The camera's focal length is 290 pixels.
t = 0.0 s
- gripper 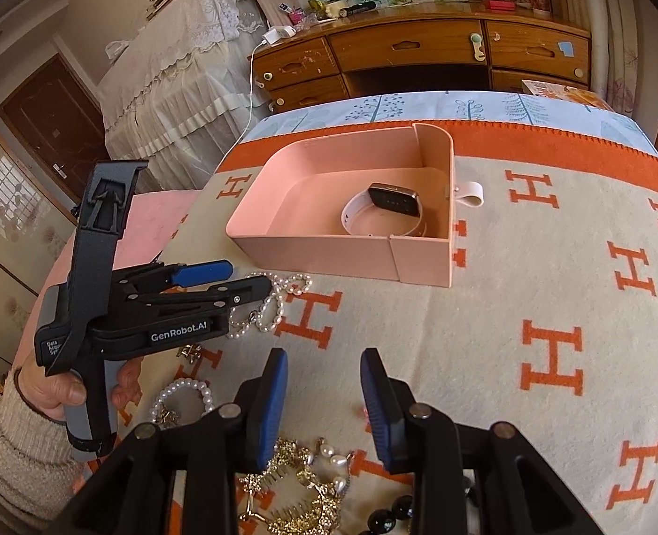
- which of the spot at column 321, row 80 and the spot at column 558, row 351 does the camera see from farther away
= spot at column 321, row 80
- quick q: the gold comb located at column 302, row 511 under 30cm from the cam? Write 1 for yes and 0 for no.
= 1
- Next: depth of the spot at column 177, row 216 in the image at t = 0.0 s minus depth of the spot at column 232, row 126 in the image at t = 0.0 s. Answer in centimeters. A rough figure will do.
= -41
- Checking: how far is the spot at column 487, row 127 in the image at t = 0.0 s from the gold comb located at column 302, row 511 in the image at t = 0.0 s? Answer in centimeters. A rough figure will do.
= 39
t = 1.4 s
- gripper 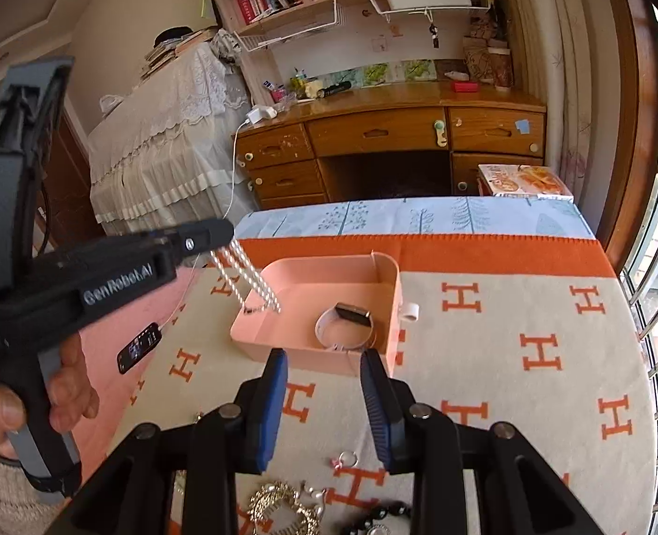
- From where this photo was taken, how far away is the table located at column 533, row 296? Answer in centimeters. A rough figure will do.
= 27
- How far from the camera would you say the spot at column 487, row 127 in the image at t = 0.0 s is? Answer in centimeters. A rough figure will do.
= 26
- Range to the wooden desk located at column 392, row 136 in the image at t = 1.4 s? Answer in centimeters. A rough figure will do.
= 88
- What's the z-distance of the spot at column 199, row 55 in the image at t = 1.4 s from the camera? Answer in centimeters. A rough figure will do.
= 93
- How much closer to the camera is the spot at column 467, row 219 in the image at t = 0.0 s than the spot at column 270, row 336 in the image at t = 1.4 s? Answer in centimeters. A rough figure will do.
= 14
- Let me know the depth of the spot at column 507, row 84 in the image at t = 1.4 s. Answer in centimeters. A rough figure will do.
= 74
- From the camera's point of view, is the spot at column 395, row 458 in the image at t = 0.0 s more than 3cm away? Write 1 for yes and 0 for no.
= 1
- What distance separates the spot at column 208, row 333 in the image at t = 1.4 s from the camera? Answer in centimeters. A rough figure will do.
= 37
